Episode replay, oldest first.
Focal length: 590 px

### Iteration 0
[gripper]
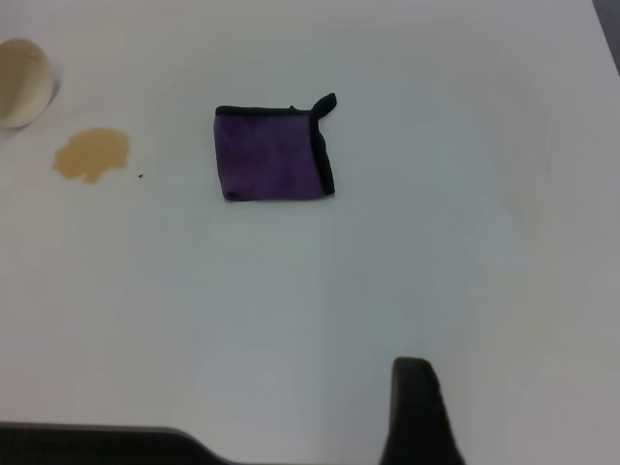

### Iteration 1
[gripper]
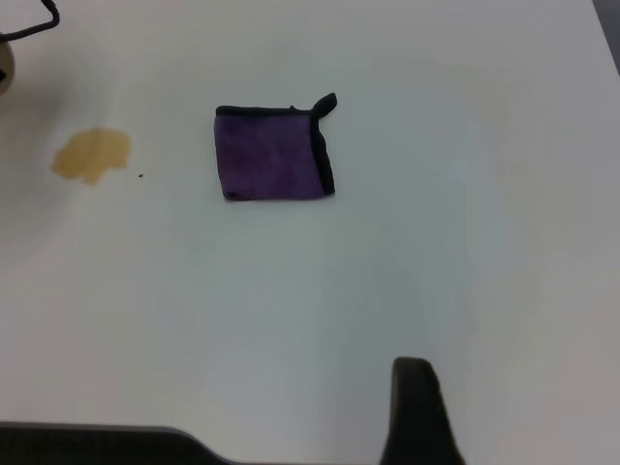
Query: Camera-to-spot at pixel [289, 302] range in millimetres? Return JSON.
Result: {"result_mm": 521}
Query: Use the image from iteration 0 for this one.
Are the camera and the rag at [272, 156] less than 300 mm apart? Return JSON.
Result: {"result": false}
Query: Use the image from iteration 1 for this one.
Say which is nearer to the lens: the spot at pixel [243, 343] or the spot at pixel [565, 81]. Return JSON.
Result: {"result": "spot at pixel [243, 343]"}
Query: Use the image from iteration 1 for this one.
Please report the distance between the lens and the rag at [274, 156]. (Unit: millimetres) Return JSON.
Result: {"result_mm": 596}
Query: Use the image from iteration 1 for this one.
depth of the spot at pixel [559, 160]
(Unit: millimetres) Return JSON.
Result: {"result_mm": 611}
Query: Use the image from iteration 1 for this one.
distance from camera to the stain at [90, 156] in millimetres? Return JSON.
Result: {"result_mm": 605}
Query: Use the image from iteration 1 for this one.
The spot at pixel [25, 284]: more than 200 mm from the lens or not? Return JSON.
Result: {"result": true}
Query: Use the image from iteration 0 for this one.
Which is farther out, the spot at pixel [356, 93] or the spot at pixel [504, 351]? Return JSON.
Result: {"result": "spot at pixel [356, 93]"}
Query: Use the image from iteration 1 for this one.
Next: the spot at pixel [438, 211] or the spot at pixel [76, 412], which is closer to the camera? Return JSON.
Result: {"result": "spot at pixel [76, 412]"}
